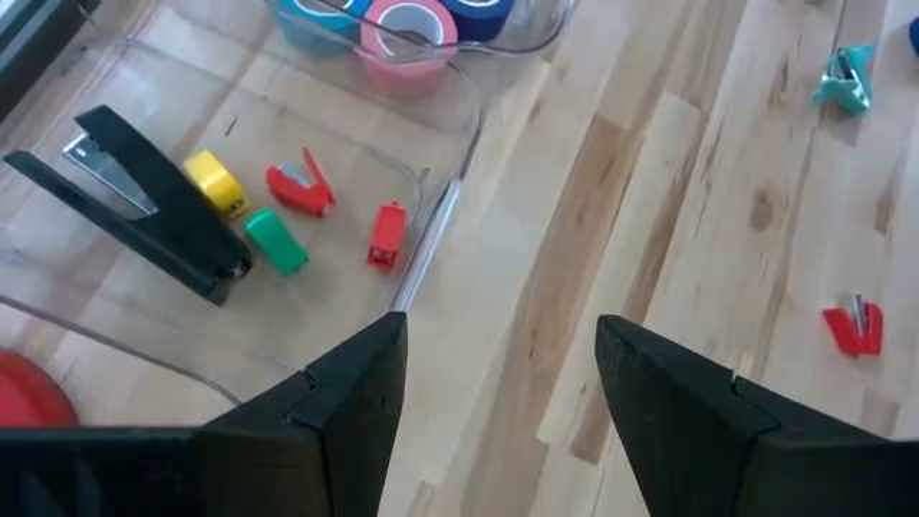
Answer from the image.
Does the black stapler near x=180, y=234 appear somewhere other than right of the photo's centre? yes
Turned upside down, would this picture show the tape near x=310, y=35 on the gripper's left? no
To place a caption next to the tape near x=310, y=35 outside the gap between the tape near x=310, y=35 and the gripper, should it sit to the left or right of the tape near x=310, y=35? left
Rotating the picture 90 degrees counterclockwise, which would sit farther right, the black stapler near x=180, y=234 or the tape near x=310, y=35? the black stapler
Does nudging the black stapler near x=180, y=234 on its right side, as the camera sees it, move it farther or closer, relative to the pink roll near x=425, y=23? farther
